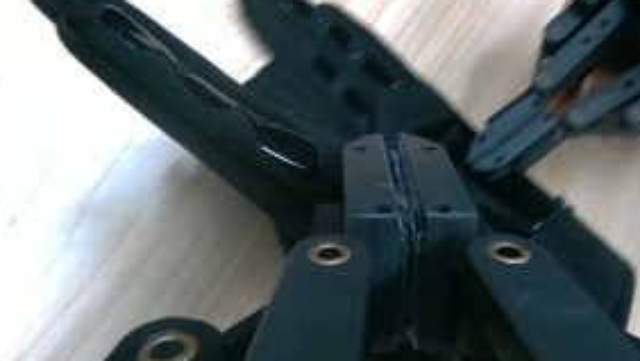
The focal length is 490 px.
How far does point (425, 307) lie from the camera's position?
0.085 meters

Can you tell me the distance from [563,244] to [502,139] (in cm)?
5.2

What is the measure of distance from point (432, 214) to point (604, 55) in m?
0.173

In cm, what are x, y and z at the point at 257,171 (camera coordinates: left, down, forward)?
(1.5, -0.2, 11.9)

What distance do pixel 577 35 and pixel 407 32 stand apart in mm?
96

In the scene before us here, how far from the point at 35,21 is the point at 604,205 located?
0.918ft

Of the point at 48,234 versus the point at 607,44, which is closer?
the point at 48,234

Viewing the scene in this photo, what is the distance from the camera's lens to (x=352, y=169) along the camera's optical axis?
0.099 metres

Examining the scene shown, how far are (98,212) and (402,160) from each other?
11.4cm

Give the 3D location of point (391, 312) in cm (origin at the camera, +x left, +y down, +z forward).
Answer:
(-1.3, 2.3, 8.5)

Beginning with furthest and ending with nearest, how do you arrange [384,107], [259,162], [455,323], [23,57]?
[384,107] > [23,57] > [259,162] > [455,323]

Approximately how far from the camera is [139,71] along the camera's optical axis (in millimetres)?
115

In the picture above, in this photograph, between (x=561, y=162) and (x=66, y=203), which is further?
(x=561, y=162)

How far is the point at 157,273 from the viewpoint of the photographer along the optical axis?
6.53 inches

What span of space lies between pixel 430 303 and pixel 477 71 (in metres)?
0.221

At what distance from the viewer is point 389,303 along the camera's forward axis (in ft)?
0.280

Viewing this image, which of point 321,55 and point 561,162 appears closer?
point 321,55

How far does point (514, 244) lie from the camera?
0.076 metres

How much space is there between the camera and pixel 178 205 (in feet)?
0.589

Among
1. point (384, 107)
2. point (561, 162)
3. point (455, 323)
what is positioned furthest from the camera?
point (561, 162)

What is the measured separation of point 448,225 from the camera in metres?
0.082

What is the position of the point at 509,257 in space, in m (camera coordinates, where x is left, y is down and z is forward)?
(-0.030, 0.012, 0.076)

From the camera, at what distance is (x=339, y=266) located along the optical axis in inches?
2.86
